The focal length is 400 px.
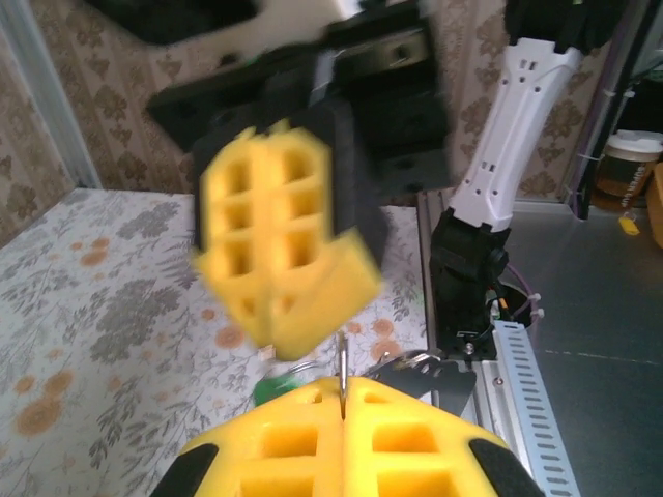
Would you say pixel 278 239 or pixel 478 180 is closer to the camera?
pixel 278 239

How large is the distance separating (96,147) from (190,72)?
0.292 m

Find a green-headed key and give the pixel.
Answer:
(272, 390)

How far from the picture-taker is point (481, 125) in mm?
723

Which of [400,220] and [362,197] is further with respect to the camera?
[400,220]

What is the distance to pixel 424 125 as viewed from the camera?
141 mm

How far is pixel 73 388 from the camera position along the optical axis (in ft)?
1.534

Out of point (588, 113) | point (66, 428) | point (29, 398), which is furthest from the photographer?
point (588, 113)

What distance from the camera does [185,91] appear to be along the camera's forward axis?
0.138 m

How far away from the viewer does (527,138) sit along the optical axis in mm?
422

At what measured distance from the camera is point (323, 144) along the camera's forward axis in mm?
112

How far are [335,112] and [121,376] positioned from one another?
0.488 metres

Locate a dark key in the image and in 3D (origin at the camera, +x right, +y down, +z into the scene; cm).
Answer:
(440,375), at (12.5, 14.9, 47.5)

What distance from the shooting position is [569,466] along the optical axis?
1.307ft

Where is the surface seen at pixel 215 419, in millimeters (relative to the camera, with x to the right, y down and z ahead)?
(-130, 186, 437)

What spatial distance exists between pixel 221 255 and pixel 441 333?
1.487 ft

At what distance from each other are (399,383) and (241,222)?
1.300 ft

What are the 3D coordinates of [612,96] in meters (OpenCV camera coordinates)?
(0.448, -0.246, 0.644)

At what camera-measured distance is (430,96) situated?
0.432ft
